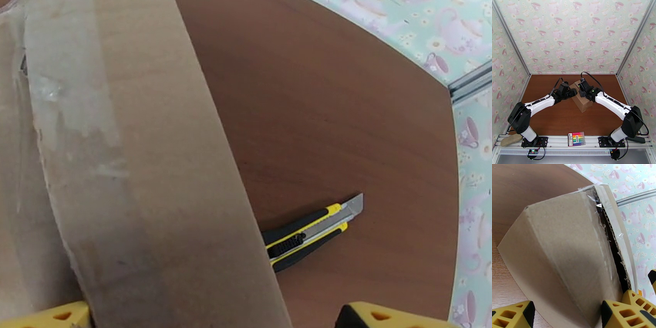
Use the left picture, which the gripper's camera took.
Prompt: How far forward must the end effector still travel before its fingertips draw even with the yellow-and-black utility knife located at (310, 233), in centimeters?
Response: Roughly 17.1 cm.

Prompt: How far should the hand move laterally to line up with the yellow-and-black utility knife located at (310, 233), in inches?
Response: 3.0 in to the right.

